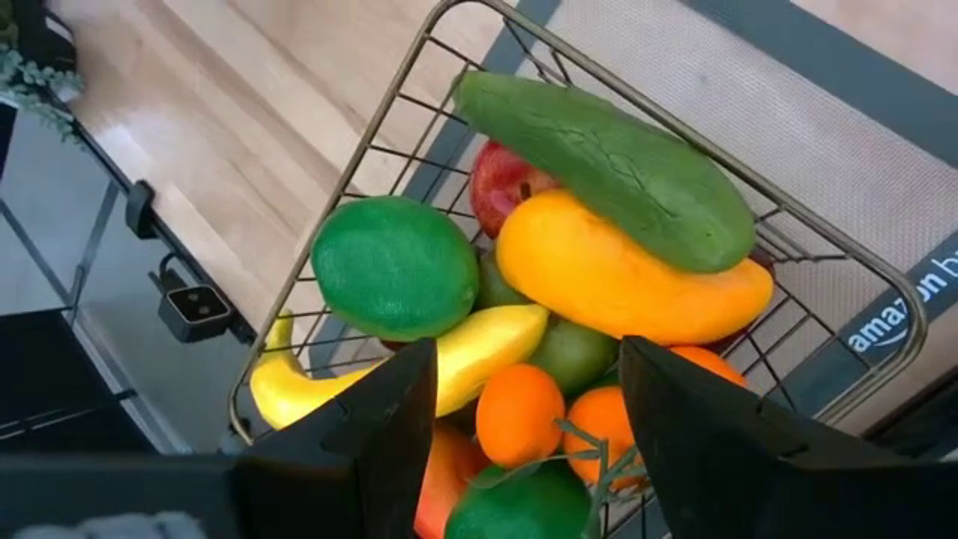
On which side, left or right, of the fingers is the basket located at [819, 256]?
Right.

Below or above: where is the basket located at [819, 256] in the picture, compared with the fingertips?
Above.

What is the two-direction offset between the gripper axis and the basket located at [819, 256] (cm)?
Right: 17.0 cm, down: 2.6 cm.

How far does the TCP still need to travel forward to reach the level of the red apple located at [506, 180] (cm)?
16.0 cm.

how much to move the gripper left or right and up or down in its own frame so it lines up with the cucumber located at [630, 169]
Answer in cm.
Right: 4.2 cm, up: 3.0 cm.

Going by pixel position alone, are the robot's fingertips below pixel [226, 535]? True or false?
False.

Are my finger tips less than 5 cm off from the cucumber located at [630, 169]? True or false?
False.

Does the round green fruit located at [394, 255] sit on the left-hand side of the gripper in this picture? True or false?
True.

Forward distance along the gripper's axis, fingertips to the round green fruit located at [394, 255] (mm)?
108 mm.

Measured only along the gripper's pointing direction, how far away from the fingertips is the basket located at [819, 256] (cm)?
14.8 cm.

